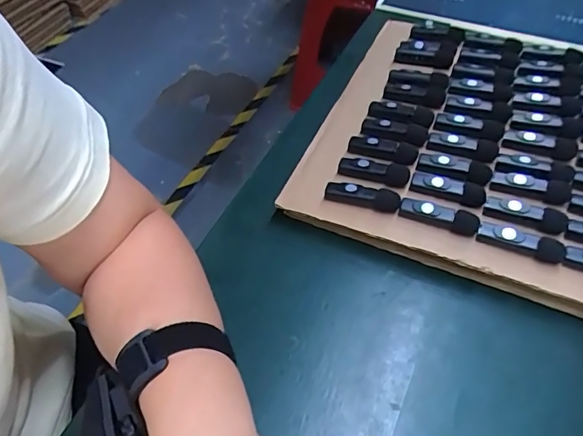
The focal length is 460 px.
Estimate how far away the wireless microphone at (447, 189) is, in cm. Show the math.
Edge pixels: (411, 180), (485, 198)
Actual size across the view ~ 6.7 cm
Size in the image = sqrt((485 - 411)**2 + (198 - 180)**2) = 76 px
Distance = focal length * actual size / size in the image = 460 * 6.7 / 76 = 40.6 cm
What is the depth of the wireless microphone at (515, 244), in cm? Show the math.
Edge pixels: (478, 228), (565, 255)
Actual size across the view ~ 7.2 cm
Size in the image = sqrt((565 - 478)**2 + (255 - 228)**2) = 91 px
Distance = focal length * actual size / size in the image = 460 * 7.2 / 91 = 36.4 cm
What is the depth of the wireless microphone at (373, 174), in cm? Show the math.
Edge pixels: (338, 164), (409, 178)
Actual size across the view ~ 6.6 cm
Size in the image = sqrt((409 - 338)**2 + (178 - 164)**2) = 72 px
Distance = focal length * actual size / size in the image = 460 * 6.6 / 72 = 42.2 cm
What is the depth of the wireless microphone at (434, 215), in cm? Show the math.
Edge pixels: (401, 202), (479, 227)
Actual size across the view ~ 6.9 cm
Size in the image = sqrt((479 - 401)**2 + (227 - 202)**2) = 82 px
Distance = focal length * actual size / size in the image = 460 * 6.9 / 82 = 38.7 cm
